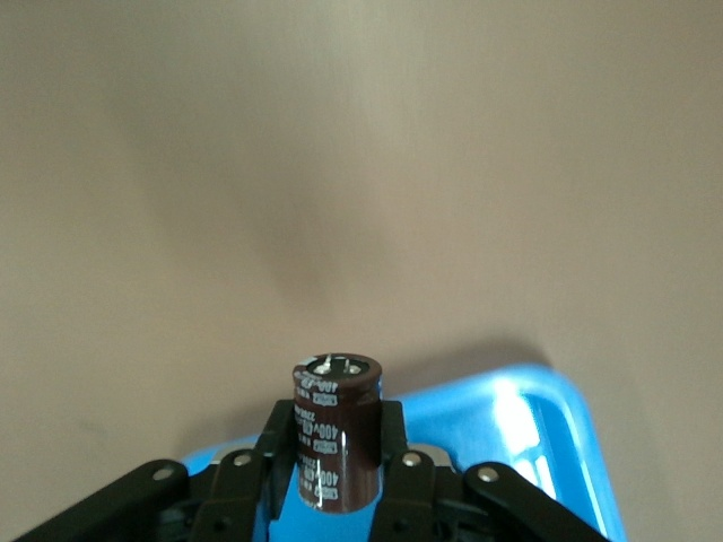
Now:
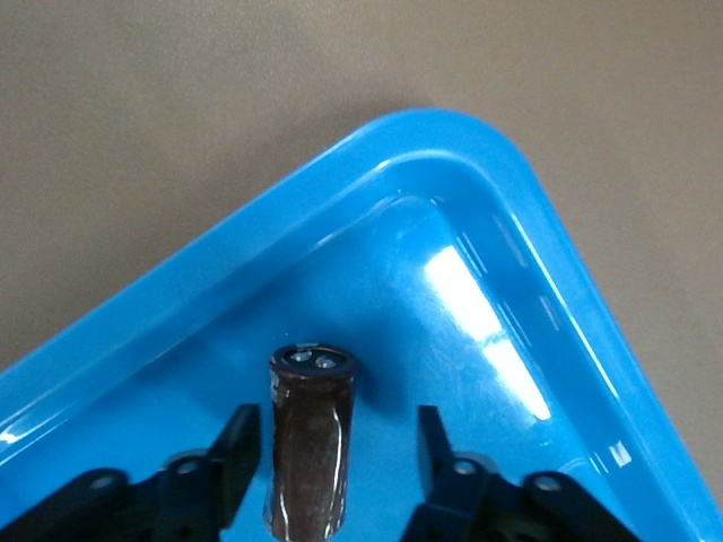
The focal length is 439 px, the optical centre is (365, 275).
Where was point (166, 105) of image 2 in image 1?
[407, 309]
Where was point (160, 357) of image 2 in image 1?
hidden
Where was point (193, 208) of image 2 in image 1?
[402, 362]
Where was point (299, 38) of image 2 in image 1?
[485, 297]
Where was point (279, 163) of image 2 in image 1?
[454, 353]
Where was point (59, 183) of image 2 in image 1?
[340, 329]
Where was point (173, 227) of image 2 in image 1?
[388, 368]
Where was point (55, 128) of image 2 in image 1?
[350, 304]
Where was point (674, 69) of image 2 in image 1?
[686, 368]
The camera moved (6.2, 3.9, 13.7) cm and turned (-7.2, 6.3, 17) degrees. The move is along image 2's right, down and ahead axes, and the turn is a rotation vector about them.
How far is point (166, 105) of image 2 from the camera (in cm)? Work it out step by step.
Same point in image 1: (407, 309)
Lens distortion: small
Corrected for the turn = (407, 309) rotated by (7.2, -6.3, -17) degrees = (359, 248)
Disparity in x = 359 − 166 = 193 px
Pixels from centre = 359 − 365 = -6 px
Depth = (focal length × move right − pixels from centre × move ahead) ÷ disparity = (439 × 6.2 − (-6) × 13.7) ÷ 193 = (2721.8 − (-82.2)) ÷ 193 = 2804 ÷ 193 = 14.5 cm
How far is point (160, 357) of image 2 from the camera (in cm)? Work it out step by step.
Same point in image 1: hidden, so can't triangulate
Estimated depth ≈ 15.2 cm
